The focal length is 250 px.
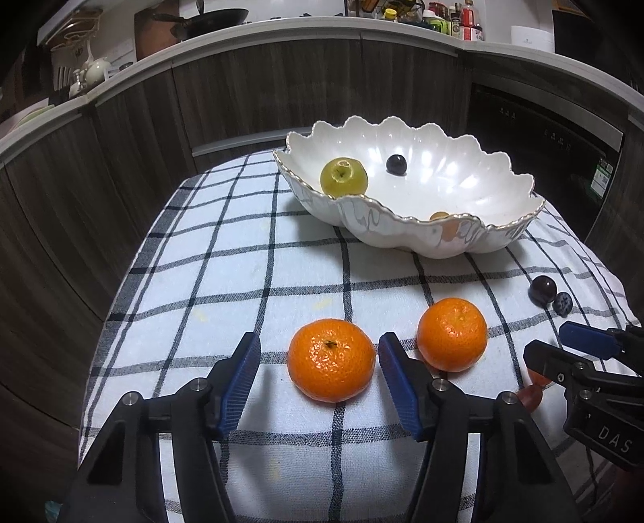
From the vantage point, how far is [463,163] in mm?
277

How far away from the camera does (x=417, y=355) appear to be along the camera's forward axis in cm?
14.1

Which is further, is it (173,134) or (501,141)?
(173,134)

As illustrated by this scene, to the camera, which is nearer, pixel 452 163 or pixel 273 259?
pixel 273 259

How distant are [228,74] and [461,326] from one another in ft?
2.744

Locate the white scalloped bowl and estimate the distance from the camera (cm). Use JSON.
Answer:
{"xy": [403, 235], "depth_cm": 15.4}

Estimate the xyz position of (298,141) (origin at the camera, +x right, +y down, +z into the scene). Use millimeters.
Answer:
(-23, -157, 262)

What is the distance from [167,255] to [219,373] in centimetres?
18.6

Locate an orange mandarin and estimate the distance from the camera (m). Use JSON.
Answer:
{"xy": [331, 360], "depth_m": 0.111}

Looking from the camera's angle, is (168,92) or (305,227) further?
(168,92)

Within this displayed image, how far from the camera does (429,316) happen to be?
0.425 ft

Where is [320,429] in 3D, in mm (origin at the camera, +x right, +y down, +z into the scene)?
(1, 83, 115)

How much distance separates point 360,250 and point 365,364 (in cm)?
11.8

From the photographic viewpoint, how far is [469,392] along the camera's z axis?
119 millimetres

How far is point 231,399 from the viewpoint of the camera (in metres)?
0.073

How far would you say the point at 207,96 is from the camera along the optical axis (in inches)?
22.49

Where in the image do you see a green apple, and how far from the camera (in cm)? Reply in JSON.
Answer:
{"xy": [343, 176], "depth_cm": 22.2}

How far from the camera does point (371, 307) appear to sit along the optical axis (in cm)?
17.1

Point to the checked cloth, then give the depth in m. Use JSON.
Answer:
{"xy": [242, 282], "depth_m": 0.191}

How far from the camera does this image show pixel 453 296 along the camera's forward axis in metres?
0.172

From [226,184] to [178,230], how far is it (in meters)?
0.106
